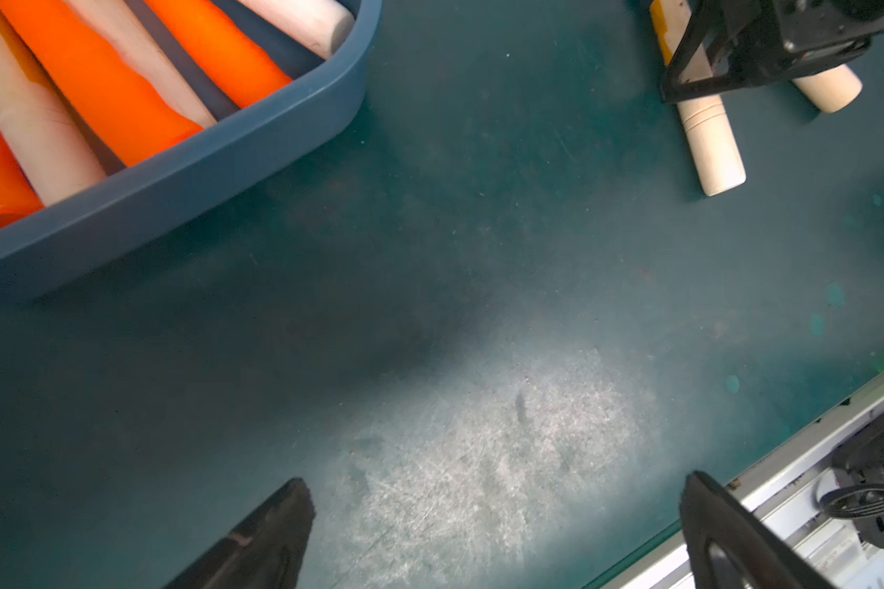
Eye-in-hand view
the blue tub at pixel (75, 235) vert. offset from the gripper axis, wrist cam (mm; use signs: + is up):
53
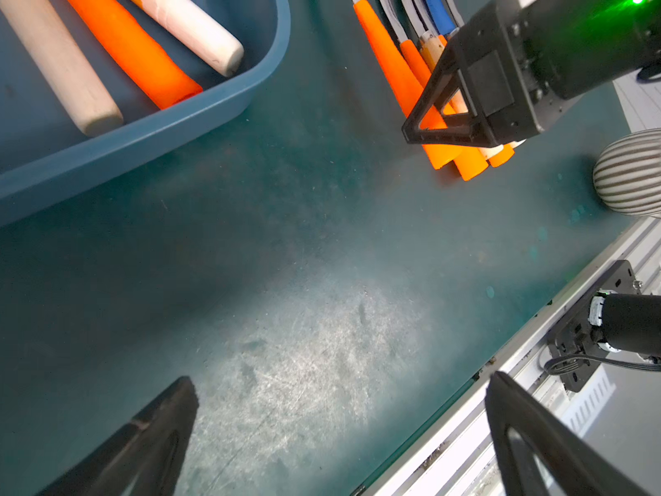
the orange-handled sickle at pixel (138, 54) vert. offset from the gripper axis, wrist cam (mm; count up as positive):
109
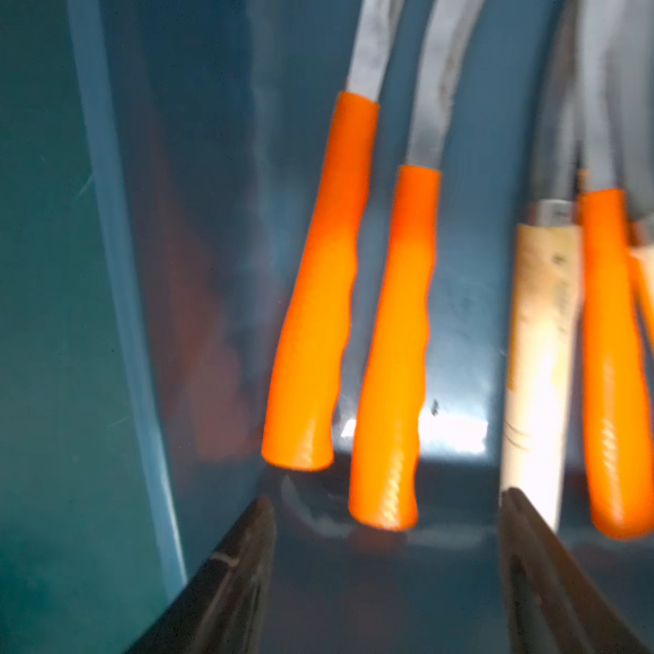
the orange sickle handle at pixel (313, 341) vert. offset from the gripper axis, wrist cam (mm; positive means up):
11
